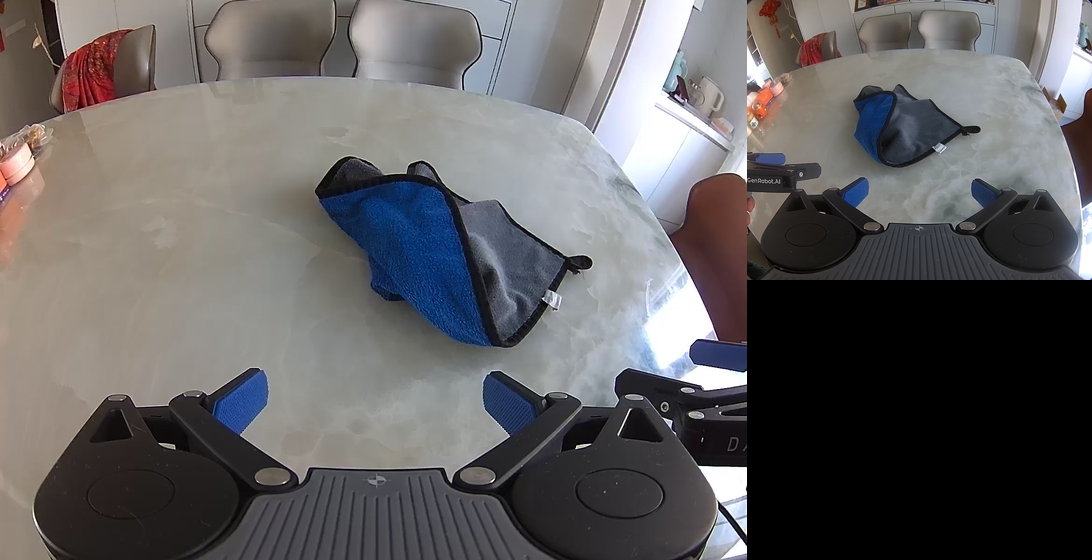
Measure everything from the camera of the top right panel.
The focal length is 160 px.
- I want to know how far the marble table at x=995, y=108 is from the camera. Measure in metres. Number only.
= 0.373
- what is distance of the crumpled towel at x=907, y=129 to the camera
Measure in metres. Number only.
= 0.317
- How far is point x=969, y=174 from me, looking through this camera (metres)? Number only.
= 0.273
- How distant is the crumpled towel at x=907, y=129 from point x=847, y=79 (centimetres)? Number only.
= 39.3
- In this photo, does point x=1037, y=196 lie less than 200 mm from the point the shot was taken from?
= yes
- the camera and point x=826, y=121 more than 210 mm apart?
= yes
